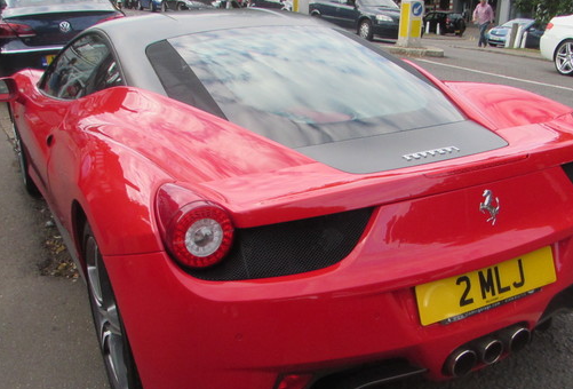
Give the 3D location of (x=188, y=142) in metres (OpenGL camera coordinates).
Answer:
(-0.31, 0.16, -1.99)

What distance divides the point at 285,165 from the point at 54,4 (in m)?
6.97

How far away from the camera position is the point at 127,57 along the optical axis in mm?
2590

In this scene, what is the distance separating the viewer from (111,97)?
2496 mm

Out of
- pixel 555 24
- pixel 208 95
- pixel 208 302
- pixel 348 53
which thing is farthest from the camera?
pixel 555 24

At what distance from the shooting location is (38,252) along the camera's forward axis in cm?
373

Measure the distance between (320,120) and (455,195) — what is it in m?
0.66

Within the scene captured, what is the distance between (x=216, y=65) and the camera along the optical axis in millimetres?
2502

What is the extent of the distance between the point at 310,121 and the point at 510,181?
28.7 inches

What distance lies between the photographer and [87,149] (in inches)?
88.2

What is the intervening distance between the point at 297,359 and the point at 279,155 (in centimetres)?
63

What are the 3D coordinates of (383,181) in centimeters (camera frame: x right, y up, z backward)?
(27, 4, -171)

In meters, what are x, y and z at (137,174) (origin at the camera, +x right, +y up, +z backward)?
(-0.44, 0.06, -1.86)

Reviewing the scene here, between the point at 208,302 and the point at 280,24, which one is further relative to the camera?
the point at 280,24

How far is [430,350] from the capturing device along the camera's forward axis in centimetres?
175

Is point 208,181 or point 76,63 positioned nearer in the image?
point 208,181

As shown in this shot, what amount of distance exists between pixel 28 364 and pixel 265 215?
61.4 inches

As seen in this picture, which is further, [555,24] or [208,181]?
[555,24]

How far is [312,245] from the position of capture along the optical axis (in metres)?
1.66

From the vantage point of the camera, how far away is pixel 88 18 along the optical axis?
7524mm

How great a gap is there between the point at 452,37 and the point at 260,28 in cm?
3226

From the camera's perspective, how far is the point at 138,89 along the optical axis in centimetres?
242

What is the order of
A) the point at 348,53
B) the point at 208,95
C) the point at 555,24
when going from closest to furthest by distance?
the point at 208,95 < the point at 348,53 < the point at 555,24
